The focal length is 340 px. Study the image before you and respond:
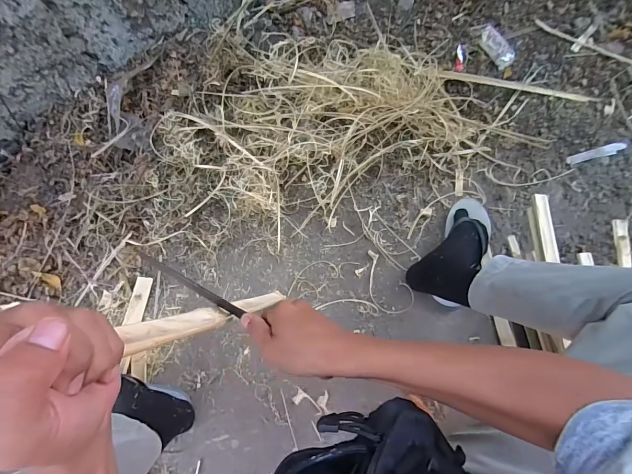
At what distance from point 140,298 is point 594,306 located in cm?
82.0

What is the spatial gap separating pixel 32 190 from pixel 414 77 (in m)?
0.939

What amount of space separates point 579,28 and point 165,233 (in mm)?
1192

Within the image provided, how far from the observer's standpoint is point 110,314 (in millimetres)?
748

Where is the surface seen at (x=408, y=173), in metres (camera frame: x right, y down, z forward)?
(0.230, -0.157, 0.846)

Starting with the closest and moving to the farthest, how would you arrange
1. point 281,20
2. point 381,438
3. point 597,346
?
1. point 381,438
2. point 597,346
3. point 281,20

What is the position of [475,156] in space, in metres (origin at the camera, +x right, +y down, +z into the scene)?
(0.403, -0.204, 0.856)

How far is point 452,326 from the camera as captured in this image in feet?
2.406

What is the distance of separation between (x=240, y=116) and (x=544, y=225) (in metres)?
0.686

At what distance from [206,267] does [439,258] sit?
517 millimetres

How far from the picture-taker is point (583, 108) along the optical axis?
2.879ft

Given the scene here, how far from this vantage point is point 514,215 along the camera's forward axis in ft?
2.650

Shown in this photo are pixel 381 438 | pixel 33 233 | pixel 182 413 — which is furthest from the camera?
pixel 33 233

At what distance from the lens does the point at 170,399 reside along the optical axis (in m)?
0.663

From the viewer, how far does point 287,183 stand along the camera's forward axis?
0.803 m

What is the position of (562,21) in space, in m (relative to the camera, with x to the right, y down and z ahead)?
(0.660, -0.576, 0.908)

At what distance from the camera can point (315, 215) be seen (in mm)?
824

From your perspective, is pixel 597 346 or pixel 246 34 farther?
pixel 246 34

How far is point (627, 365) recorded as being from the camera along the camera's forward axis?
14.59 inches

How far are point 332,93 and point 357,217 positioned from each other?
0.290 metres

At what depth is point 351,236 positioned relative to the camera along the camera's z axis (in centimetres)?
80.9

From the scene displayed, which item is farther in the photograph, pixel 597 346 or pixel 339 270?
pixel 339 270
